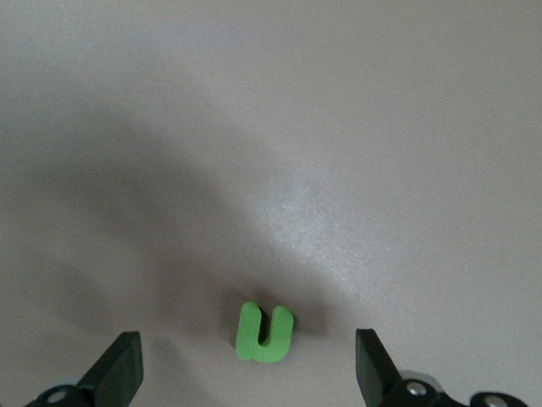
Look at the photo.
Give me the depth of the small green U-shaped letter seen at column 250, row 334. Answer in centimetres. Answer in JSON.
Answer: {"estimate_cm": 15.8}
What depth would a depth sensor at the camera report for the point at column 233, row 76 in centimetres? Answer in JSON.
Answer: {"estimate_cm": 16.0}
Depth of the point at column 19, row 208 from the viewer in centimetres? Answer in JSON.
Answer: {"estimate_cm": 15.0}
Check: the point at column 120, row 287 nearer than 8 centimetres to camera? Answer in JSON.
Answer: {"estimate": false}
Guess how far the point at column 321, row 176 is from the lens. Answer in centimetres. Answer in JSON.
Answer: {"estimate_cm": 16.7}
